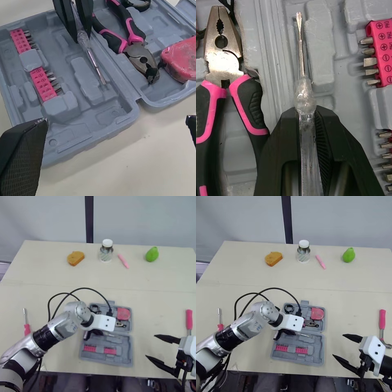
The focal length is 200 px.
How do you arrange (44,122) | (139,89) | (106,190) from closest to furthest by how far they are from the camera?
(44,122)
(106,190)
(139,89)

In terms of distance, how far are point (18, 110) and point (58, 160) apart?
0.073 m

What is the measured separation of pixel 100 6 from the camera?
31.0cm

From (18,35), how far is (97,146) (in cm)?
18.1

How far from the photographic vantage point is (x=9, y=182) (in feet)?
0.195

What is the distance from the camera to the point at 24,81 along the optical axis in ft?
0.780

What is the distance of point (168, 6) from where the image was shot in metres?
0.291

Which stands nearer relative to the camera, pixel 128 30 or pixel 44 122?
pixel 44 122

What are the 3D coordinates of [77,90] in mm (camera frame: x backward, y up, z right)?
(-230, 9, -22)

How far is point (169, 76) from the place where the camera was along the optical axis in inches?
9.37

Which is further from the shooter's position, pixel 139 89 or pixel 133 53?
pixel 133 53

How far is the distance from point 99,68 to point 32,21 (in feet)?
0.403

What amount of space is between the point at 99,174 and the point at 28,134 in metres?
0.130

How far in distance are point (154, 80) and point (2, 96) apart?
166 millimetres

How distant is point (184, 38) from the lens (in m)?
0.264

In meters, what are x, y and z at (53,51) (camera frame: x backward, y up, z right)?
(-0.263, 0.059, -0.056)

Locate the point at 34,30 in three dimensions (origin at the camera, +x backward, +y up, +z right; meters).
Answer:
(-0.287, 0.093, -0.088)

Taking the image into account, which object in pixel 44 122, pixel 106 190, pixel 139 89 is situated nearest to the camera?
pixel 44 122

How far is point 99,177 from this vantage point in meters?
0.188

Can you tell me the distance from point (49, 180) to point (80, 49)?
0.510 ft

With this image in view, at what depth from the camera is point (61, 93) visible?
0.753 feet

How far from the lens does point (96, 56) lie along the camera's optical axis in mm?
247

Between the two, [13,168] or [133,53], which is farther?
[133,53]
